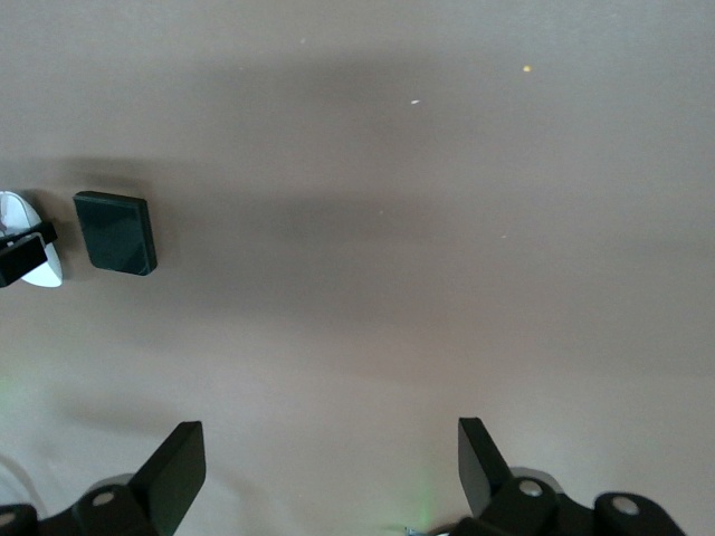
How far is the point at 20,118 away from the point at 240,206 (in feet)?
0.76

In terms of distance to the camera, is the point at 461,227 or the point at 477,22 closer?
the point at 477,22

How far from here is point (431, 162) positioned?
35.8cm

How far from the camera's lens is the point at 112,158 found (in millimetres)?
417

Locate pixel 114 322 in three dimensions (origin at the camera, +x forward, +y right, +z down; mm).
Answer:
(528, -302, 64)

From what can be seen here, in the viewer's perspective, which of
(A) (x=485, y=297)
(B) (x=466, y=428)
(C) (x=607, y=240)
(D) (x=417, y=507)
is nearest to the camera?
(B) (x=466, y=428)

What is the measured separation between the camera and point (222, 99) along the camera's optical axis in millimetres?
368

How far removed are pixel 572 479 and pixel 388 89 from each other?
1.561ft

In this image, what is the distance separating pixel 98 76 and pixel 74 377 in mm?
424

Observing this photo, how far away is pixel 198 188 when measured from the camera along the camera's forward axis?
41.4cm

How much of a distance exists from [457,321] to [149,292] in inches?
13.58

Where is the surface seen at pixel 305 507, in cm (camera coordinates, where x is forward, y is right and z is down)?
(63.7, -8.1, 35.3)

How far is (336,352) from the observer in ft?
1.57

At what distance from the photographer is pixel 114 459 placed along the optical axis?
68.1cm

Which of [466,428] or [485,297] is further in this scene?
[485,297]

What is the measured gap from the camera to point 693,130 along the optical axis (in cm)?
30.9

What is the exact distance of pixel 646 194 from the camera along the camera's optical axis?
1.102 feet

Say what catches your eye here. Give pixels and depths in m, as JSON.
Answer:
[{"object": "phone", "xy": [114, 233], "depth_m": 0.442}, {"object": "mouse", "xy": [51, 273], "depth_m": 0.479}]
